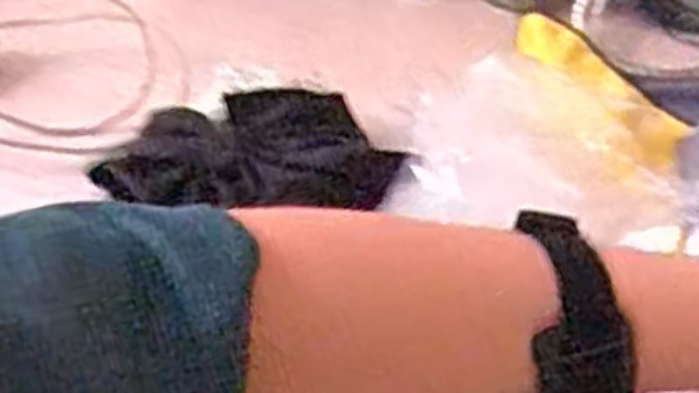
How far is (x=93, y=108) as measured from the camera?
73.4cm

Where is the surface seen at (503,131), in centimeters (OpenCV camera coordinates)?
(8.8, -3.7, 56.5)

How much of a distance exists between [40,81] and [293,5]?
21.5 centimetres

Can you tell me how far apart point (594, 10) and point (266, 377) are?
0.534 m

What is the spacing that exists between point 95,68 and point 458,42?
28.0 centimetres

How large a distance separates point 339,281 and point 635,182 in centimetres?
29.1

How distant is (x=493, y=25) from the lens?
2.630 feet

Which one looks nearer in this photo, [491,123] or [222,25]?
[491,123]

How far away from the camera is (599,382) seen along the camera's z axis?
0.327m

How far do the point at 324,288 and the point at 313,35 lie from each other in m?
0.539

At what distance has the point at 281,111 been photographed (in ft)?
1.897

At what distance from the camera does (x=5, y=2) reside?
68.5 centimetres

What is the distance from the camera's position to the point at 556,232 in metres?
0.345

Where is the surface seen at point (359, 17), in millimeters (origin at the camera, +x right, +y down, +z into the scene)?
(9, -146, 823)

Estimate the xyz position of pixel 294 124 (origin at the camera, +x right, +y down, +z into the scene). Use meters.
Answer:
(-0.030, -0.041, 0.573)

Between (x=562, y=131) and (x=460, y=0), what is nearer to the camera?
(x=562, y=131)

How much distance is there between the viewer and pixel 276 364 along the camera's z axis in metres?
0.307

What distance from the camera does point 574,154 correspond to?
1.841 feet

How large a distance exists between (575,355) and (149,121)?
1.207 ft

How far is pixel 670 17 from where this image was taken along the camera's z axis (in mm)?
812
